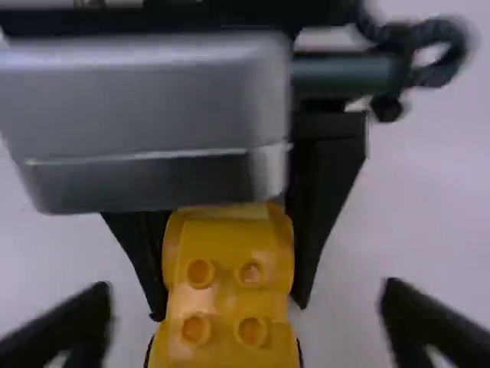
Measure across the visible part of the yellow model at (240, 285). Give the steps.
Physical span ≈ 4.7 cm
Edges: (166, 285), (291, 285)
Apparent span = 291 − 166 = 125 px
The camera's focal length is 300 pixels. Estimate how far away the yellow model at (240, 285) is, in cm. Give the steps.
Distance = focal length × physical span / apparent span = 300 × 4.7 / 125 = 11.3 cm
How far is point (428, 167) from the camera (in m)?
0.186
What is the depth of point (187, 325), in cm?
10.3
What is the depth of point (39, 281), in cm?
15.1
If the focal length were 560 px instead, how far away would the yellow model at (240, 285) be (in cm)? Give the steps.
Distance = focal length × physical span / apparent span = 560 × 4.7 / 125 = 21.1 cm
